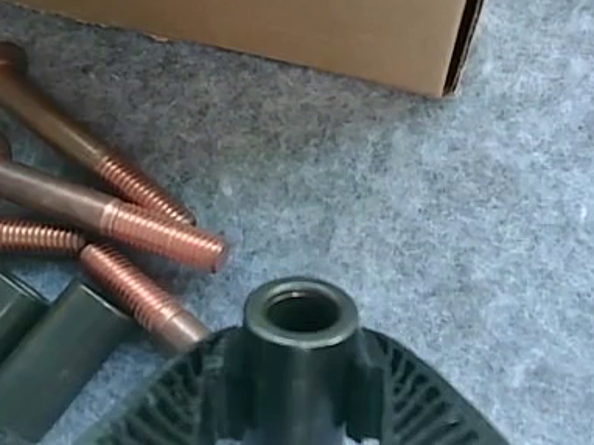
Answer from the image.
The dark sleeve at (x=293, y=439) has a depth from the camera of 11.9 centimeters.
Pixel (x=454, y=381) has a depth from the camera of 16.3 centimeters.
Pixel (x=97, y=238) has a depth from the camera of 17.5 centimeters.
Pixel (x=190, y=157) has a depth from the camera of 18.5 centimeters.
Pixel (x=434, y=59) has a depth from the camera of 16.0 centimeters.
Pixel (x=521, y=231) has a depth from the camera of 17.2 centimeters.
